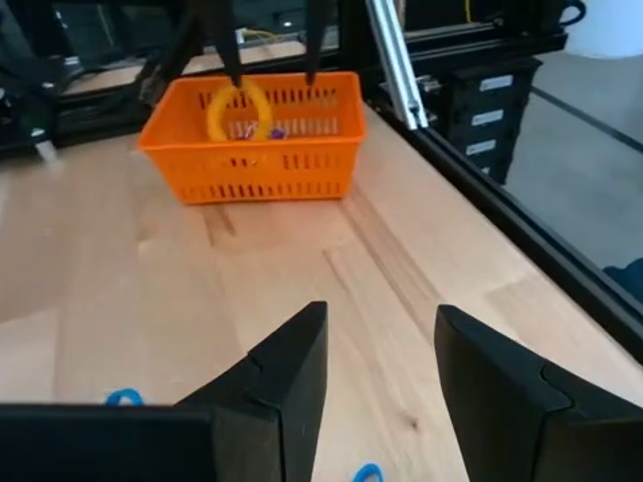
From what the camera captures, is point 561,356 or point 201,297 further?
point 201,297

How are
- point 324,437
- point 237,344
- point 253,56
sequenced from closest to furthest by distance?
point 324,437 < point 237,344 < point 253,56

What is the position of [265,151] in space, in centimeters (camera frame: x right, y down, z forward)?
(-3.5, -5.7, 28.1)

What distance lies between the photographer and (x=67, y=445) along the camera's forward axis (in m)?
0.04

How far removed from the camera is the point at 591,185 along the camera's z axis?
1426mm

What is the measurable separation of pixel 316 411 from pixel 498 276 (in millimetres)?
195

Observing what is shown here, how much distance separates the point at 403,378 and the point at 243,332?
0.09 m

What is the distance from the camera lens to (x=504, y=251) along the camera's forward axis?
265 mm

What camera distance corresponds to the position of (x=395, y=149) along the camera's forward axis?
362 mm

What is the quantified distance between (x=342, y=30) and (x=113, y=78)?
25.0 cm

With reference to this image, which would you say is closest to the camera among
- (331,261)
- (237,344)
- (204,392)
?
(204,392)

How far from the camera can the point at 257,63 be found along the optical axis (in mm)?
476

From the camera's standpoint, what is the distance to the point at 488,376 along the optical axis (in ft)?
0.24

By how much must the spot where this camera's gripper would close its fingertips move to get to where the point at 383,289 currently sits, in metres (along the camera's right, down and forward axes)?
(0.021, 0.008, 0.137)

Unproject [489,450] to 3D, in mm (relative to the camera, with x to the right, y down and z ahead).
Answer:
(29, 37, 74)

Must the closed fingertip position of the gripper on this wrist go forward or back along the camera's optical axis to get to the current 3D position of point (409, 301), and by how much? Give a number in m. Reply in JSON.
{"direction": "forward", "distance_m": 0.129}

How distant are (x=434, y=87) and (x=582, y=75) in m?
2.06

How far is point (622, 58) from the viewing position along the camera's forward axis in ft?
7.18

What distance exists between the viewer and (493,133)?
0.53 meters

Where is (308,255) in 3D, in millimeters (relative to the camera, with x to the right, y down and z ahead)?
(-8, 9, 270)

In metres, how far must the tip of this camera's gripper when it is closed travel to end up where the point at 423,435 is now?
0.10

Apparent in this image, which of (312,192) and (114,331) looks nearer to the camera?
(114,331)

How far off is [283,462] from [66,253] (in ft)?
0.91

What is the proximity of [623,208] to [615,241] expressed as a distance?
184mm

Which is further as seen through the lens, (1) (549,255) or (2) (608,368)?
(1) (549,255)

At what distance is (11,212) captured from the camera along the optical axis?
0.33 m

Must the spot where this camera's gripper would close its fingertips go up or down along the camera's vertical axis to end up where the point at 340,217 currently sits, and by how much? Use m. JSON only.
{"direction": "up", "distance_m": 0.036}
